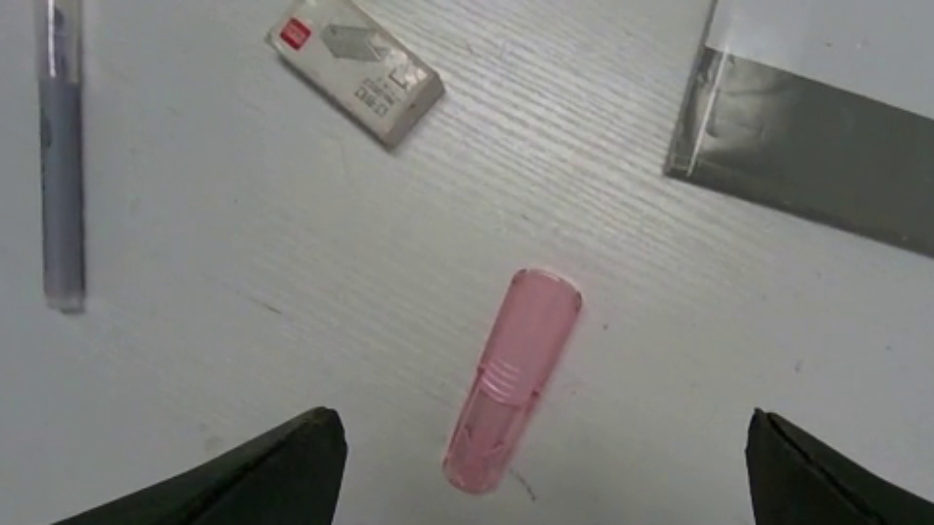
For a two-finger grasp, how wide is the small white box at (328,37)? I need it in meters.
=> 0.029 m.
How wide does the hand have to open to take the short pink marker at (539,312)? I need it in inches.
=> 0.9 in.
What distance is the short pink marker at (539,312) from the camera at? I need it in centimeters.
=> 27.4 cm.
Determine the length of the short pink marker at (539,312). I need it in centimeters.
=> 8.5 cm.
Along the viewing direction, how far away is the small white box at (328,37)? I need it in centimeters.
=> 26.0 cm.
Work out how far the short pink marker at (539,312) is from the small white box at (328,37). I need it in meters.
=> 0.120 m.
